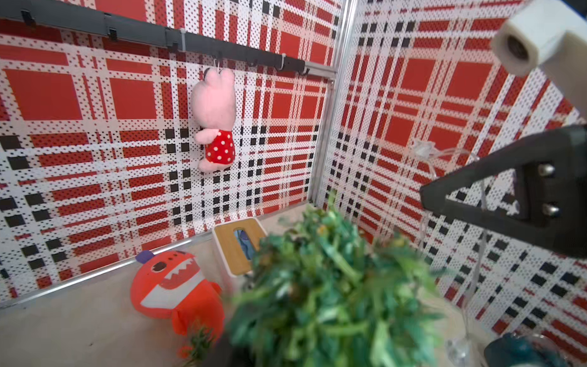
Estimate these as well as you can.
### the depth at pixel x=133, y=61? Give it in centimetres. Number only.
39.3

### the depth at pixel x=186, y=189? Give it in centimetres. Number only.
57.6

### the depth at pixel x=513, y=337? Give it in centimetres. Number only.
37.4

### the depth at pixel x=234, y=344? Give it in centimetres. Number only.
6.2

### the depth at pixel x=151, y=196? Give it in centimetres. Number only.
52.5

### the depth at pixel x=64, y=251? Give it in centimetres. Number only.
45.6

